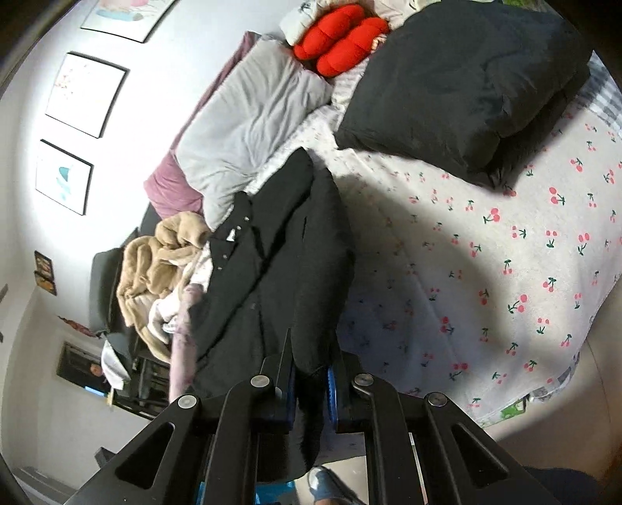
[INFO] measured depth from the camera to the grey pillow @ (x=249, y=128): 32.5 in
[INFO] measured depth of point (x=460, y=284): 7.1 in
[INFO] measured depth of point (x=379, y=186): 12.9 in
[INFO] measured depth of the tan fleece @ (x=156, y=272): 44.6 in
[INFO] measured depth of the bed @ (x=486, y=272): 6.4 in
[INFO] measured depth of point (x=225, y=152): 34.5 in
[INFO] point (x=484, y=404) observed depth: 5.4 in
